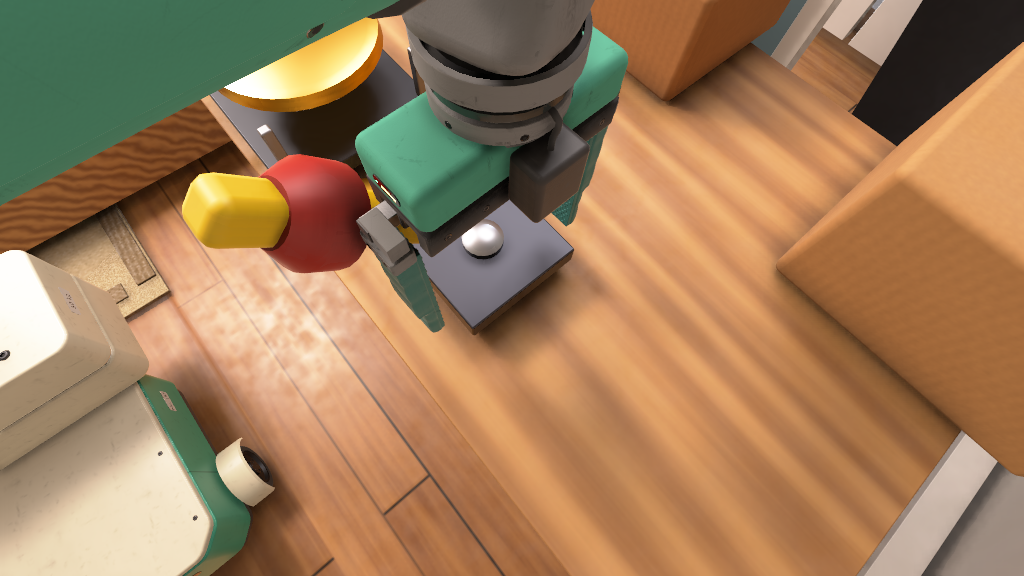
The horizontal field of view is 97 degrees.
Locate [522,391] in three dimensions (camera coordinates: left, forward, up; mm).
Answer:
(-9, 403, -91)

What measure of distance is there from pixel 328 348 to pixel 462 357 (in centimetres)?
88.0

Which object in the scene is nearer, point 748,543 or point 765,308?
point 748,543

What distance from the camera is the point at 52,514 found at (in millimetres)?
819

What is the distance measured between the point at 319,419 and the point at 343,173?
1029mm

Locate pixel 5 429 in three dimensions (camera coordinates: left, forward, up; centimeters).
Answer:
(86.7, 78.0, -24.2)

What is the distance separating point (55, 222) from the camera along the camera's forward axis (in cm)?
119.2

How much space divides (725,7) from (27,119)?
0.544m

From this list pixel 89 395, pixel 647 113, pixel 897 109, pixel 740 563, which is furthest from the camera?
pixel 897 109

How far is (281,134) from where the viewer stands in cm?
46.2

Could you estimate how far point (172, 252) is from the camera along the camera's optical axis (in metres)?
1.264

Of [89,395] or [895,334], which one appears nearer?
[895,334]

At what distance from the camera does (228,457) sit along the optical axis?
953 millimetres

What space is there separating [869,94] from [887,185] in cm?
97.2

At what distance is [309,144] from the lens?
0.458 meters

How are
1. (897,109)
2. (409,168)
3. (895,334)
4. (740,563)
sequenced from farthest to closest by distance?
(897,109)
(895,334)
(740,563)
(409,168)

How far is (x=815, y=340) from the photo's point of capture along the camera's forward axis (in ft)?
1.414

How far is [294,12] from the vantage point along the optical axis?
0.198 ft

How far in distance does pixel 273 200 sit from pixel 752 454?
1.331 ft

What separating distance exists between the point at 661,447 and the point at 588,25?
33.5cm

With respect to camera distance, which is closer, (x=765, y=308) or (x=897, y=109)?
(x=765, y=308)

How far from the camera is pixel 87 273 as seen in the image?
1.213 metres

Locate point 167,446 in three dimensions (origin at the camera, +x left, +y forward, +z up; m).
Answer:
(0.658, 0.870, -0.303)
